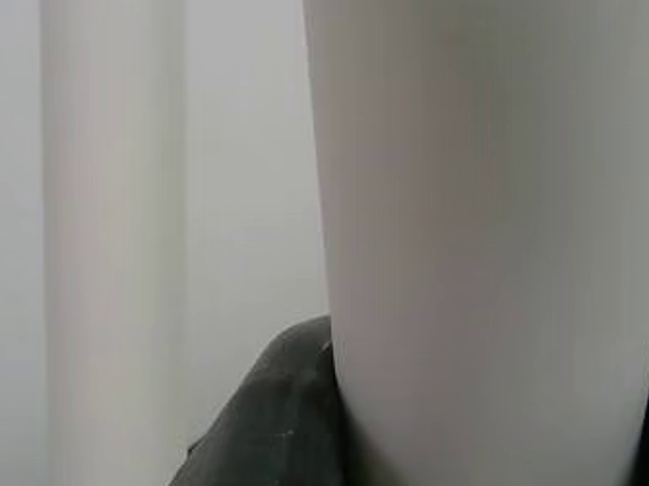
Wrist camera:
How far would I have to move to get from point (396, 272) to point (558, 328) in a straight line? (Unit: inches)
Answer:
0.5
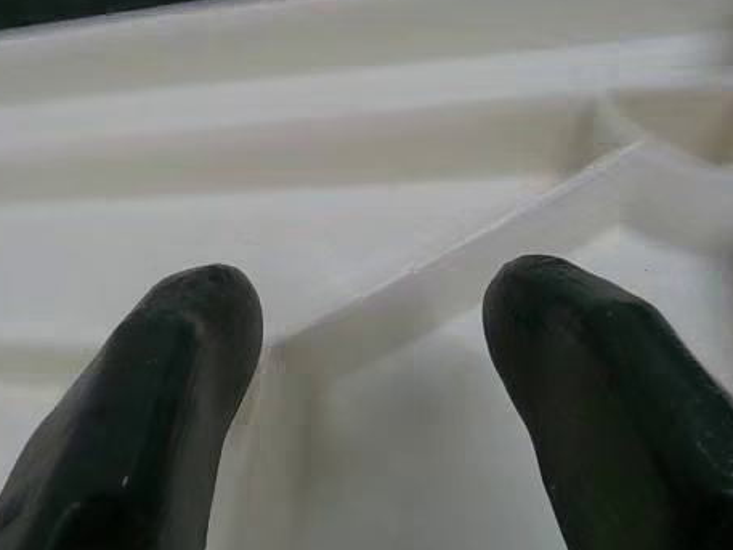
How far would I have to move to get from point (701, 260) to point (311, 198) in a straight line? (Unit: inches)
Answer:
3.8
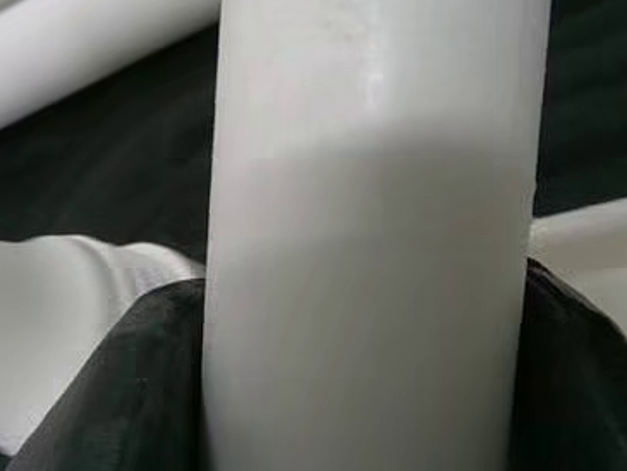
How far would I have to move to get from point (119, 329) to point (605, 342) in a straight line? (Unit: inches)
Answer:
2.0
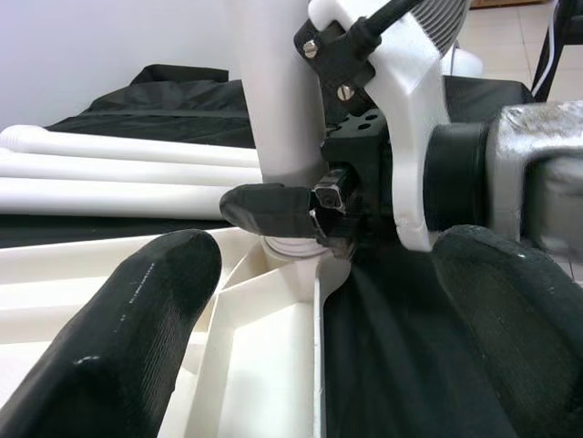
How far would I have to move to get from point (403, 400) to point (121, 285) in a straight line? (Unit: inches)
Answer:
5.9
